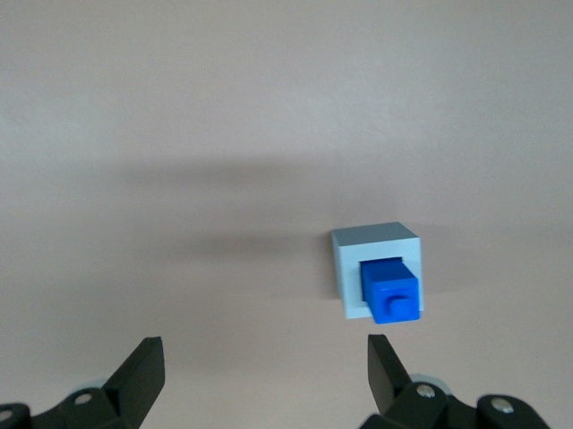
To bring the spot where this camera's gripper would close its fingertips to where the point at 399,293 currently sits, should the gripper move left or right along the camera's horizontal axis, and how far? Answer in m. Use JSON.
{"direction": "right", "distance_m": 0.117}

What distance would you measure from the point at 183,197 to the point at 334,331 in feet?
0.93

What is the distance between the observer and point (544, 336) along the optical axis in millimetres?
497

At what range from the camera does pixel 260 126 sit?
0.44 meters

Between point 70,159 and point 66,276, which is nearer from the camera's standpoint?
point 70,159

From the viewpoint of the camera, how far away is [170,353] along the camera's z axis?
1.656 feet

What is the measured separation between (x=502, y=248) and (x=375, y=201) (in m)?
0.19

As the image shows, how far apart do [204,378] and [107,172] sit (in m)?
0.33

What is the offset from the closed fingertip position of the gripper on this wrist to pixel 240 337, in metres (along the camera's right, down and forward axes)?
(-0.063, 0.125, 0.345)

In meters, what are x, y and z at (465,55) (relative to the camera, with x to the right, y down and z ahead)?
(0.216, -0.198, 0.423)

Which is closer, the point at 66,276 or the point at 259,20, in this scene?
the point at 259,20

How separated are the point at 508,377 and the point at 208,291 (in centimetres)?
46.4

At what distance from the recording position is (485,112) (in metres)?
0.44

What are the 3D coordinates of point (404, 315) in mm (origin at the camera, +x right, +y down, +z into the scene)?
(111, 98, 337)

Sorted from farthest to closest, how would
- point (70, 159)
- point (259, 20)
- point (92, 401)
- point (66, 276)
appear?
1. point (66, 276)
2. point (70, 159)
3. point (259, 20)
4. point (92, 401)

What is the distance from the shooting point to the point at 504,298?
48.6cm

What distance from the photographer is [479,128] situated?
0.44m

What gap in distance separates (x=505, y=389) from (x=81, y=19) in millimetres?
773

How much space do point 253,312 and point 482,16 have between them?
48.2cm

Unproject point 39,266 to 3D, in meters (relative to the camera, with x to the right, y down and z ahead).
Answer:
(-0.351, 0.073, 0.479)

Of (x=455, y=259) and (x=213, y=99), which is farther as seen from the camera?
(x=455, y=259)

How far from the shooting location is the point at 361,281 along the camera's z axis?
39.9cm

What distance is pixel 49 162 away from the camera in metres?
0.45

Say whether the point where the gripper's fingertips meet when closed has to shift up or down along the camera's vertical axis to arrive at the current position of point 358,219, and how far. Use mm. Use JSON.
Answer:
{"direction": "up", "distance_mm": 47}

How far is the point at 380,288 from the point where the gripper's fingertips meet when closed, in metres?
0.21

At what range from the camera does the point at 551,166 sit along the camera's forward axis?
17.69 inches

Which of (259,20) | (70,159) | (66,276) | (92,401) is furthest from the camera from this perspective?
(66,276)
